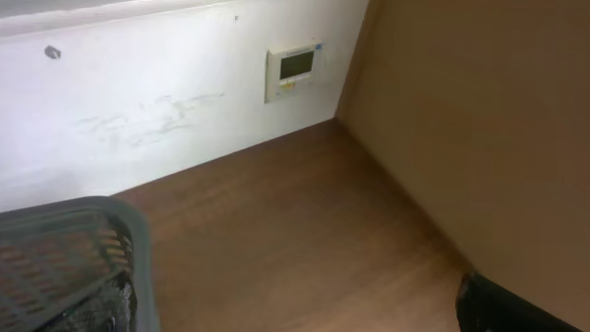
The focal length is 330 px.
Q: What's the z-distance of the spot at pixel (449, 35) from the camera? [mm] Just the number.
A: 581
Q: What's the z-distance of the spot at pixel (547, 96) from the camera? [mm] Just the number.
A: 477
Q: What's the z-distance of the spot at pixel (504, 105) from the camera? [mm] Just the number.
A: 534
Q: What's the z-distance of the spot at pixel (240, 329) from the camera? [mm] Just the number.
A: 558
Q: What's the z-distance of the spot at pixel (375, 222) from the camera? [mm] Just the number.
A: 727
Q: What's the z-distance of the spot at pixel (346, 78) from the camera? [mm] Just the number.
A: 838
